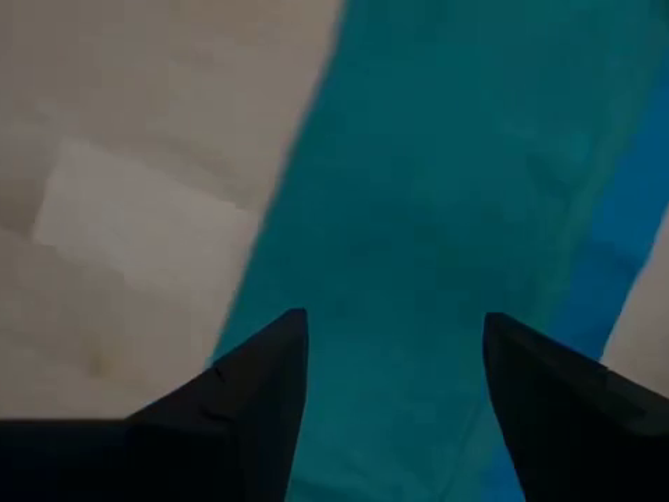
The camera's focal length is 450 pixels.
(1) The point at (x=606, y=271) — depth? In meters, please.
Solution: 0.181
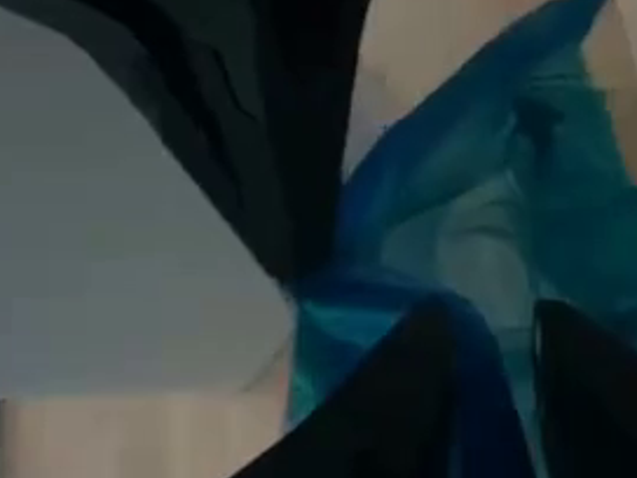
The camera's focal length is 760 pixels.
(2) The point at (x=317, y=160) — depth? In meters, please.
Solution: 0.128
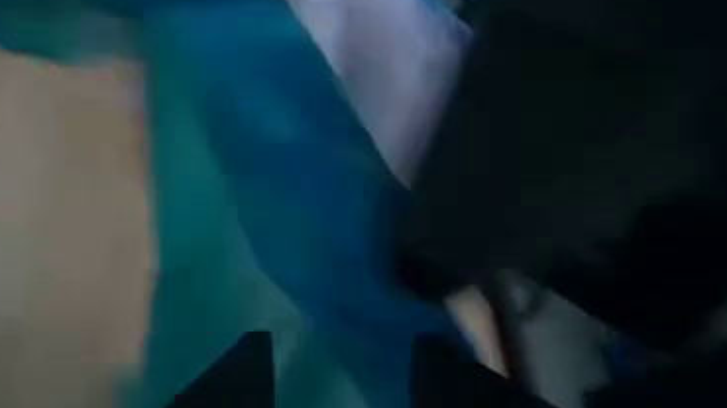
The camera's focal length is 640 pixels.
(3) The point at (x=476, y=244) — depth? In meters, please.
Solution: 0.115
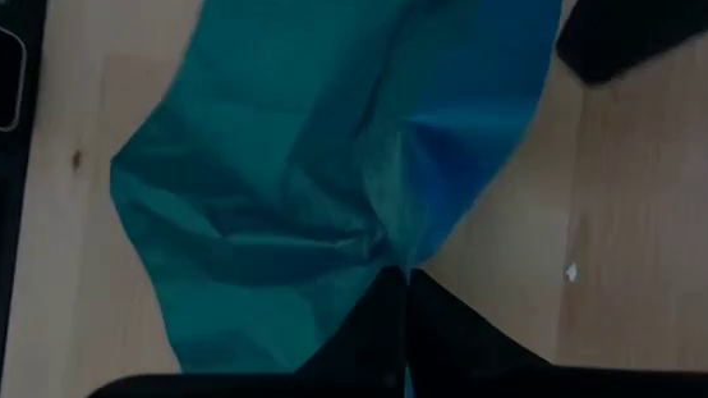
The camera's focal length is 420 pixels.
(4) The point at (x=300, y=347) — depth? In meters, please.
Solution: 0.172
